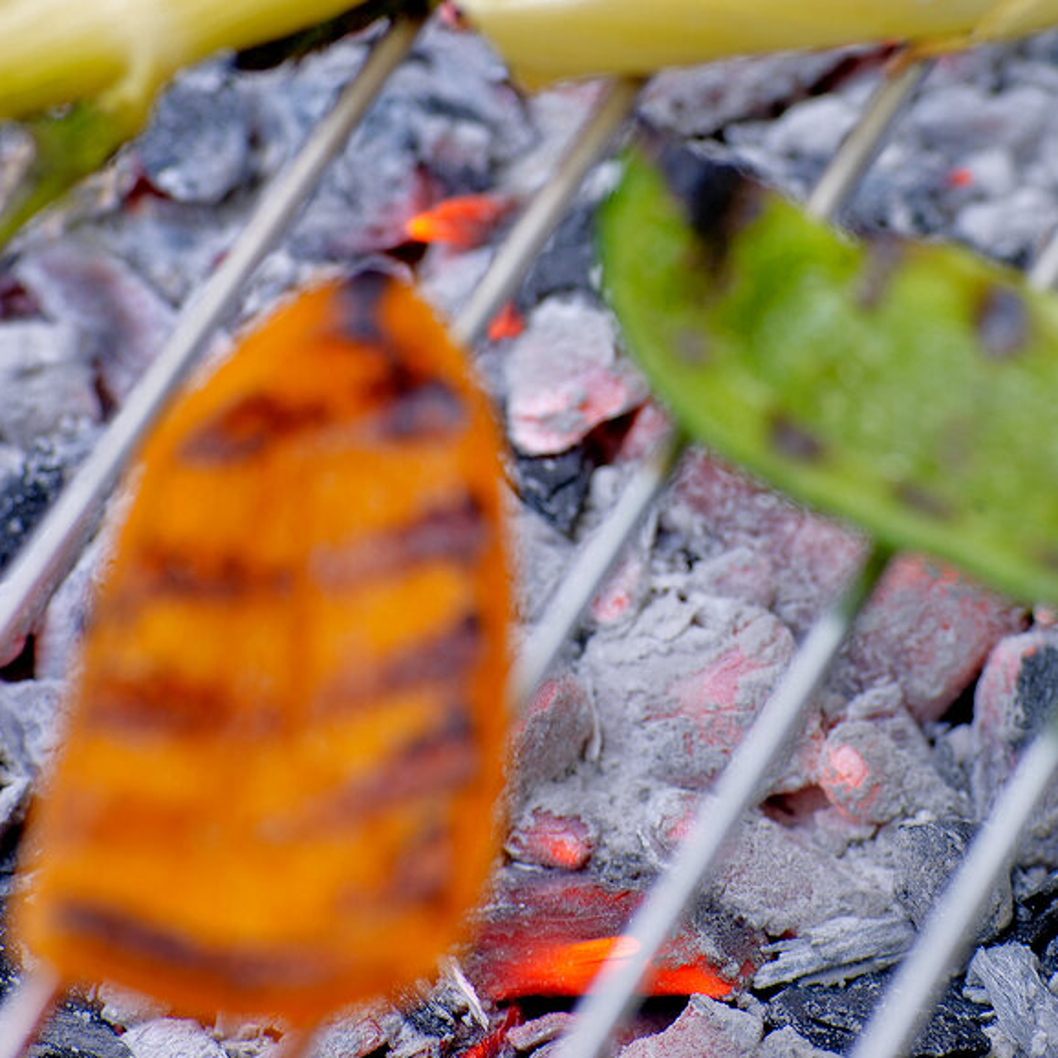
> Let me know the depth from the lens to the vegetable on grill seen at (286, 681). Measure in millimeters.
Roughly 203 mm.
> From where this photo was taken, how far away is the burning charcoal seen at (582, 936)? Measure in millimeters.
Roughly 280 mm from the viewpoint.
